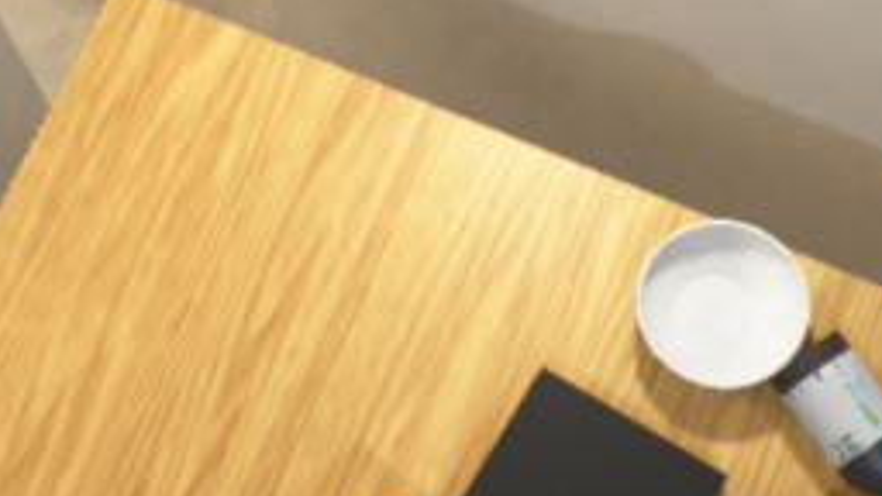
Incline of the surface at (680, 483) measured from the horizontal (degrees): 0
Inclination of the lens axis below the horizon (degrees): 73
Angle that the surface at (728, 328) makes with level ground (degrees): 1
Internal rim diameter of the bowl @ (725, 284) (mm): 108
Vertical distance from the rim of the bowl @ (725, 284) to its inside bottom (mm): 30
